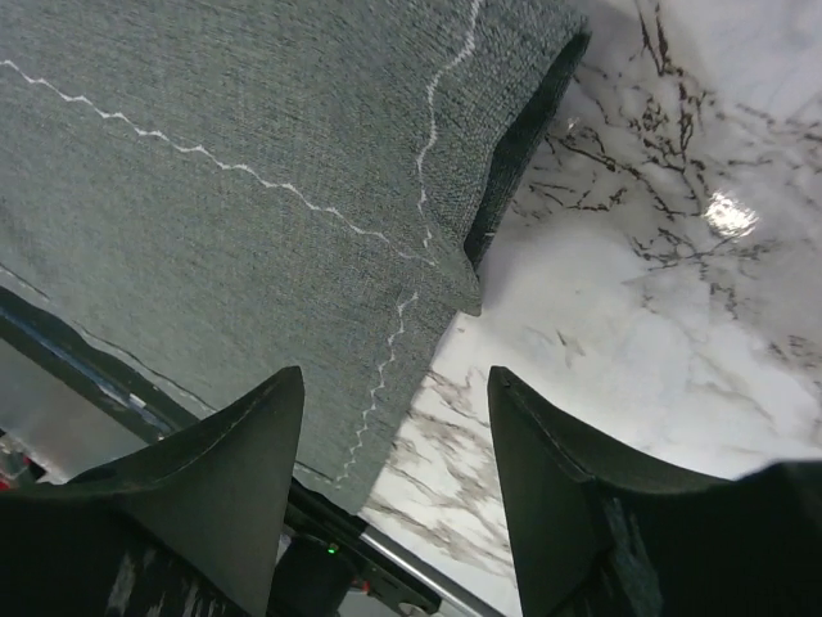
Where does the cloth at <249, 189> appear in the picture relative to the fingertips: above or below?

above

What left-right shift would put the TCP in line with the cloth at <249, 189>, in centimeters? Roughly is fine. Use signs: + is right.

-7

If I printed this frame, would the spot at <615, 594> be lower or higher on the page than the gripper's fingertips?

lower

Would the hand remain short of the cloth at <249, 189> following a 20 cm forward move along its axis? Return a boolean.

false

